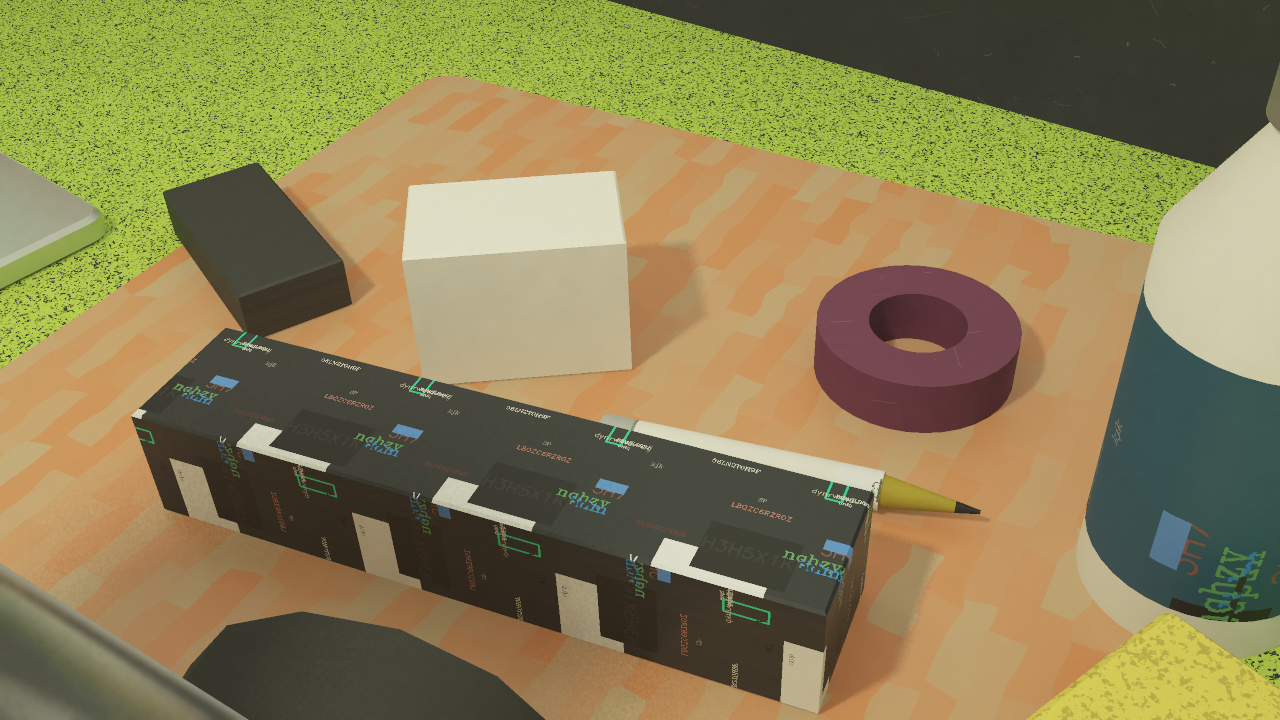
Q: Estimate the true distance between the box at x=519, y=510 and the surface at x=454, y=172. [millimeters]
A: The direct distance between the box at x=519, y=510 and the surface at x=454, y=172 works out to 247 mm.
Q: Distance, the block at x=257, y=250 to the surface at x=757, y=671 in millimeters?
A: A straight line from the block at x=257, y=250 to the surface at x=757, y=671 would be 248 mm long.
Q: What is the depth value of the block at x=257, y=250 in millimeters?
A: Looking through the camera, the block at x=257, y=250 is about 469 mm away.
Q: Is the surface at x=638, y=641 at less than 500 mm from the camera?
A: yes
